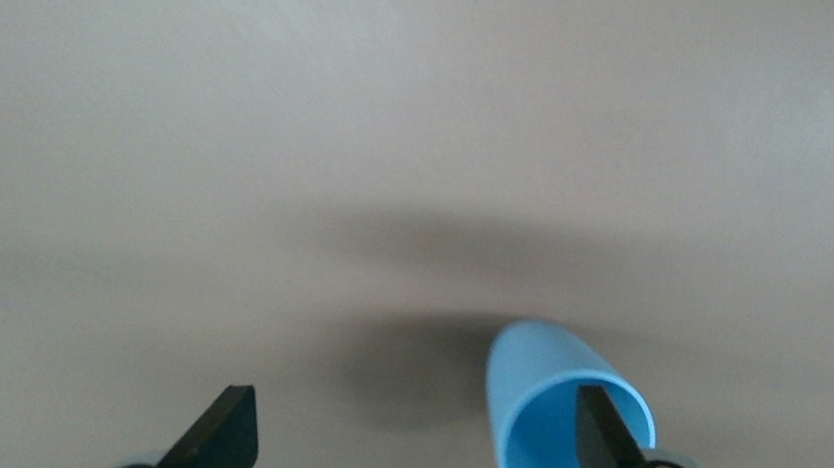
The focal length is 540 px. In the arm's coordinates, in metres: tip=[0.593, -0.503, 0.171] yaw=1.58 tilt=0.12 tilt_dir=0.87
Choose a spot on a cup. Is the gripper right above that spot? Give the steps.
Cup: pixel (537, 389)
Where the gripper would land: (408, 243)
Offset right in the image ≈ 0.056 m
Offset up in the image ≈ -0.041 m
Image right, in the arm's axes = (cos(yaw), sin(yaw)) = (cos(1.58), sin(1.58)) = (-0.009, 1.000)
Image up, in the arm's axes = (-sin(yaw), cos(yaw)) = (-1.000, -0.009)
Move = offset right · image right + offset up · image up = 0.056 · (-0.009, 1.000) + (-0.041) · (-1.000, -0.009) = (0.040, 0.056) m
New position = tip + move = (0.593, -0.503) + (0.040, 0.056) = (0.633, -0.447) m
Length of the move = √(0.040² + 0.056²) = 0.069 m
Lined up (within 0.02 m)? 0.069 ≥ 0.02, so no
